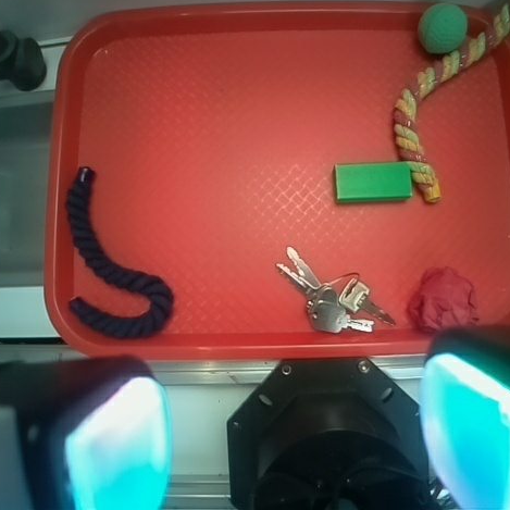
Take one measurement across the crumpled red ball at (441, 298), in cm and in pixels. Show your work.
Physical size ≈ 4.9 cm
Edges: (408, 306), (474, 291)
Size in the image = √((474 − 408)² + (306 − 291)²) = 68 px
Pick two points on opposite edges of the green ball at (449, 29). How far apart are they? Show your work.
Physical size ≈ 4.1 cm
Edges: (418, 29), (467, 29)
Size in the image = 467 − 418 = 49 px
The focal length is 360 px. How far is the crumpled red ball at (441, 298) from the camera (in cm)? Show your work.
Depth = focal length × physical size ÷ size in the image = 360 × 4.9 ÷ 68 = 25.9 cm
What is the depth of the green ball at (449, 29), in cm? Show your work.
Depth = focal length × physical size ÷ size in the image = 360 × 4.1 ÷ 49 = 30.1 cm
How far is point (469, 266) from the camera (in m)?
0.298
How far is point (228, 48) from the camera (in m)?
0.312
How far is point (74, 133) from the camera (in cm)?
29.7
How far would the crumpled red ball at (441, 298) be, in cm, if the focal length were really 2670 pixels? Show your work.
Depth = focal length × physical size ÷ size in the image = 2670 × 4.9 ÷ 68 = 192.4 cm
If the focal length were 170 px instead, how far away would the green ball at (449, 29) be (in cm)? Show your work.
Depth = focal length × physical size ÷ size in the image = 170 × 4.1 ÷ 49 = 14.2 cm
